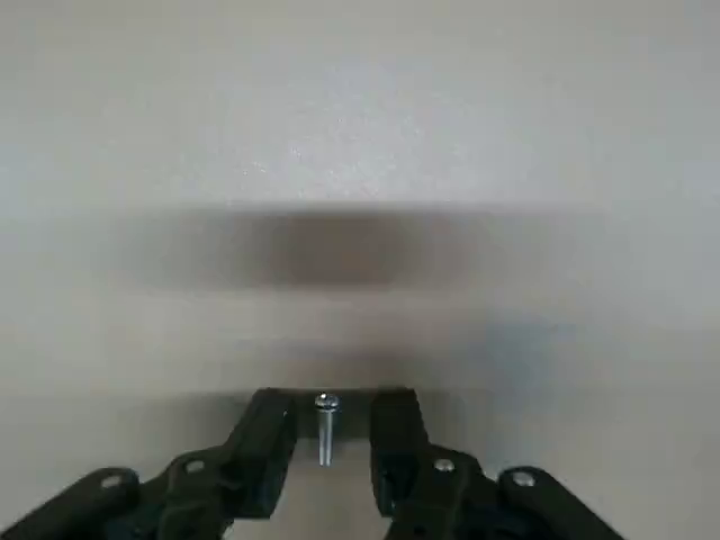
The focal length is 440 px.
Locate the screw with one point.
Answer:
(326, 435)

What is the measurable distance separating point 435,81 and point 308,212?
0.063 m

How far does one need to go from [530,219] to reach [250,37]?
11.6 centimetres

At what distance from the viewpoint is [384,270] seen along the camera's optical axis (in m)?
0.158

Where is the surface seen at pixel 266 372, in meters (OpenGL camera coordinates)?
(-0.037, -0.037, -0.164)

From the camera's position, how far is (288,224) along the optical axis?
0.512ft

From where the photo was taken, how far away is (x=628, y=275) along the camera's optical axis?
0.159 meters

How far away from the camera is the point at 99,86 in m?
0.149

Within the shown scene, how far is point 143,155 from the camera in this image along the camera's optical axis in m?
0.153

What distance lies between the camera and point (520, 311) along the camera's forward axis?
16.1 cm

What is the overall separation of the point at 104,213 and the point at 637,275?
19.6 centimetres

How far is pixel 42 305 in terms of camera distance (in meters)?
0.160

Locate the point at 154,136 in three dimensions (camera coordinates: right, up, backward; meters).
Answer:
(-0.073, 0.048, -0.152)

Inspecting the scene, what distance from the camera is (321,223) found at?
156 mm

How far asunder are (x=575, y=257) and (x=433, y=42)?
0.091 metres
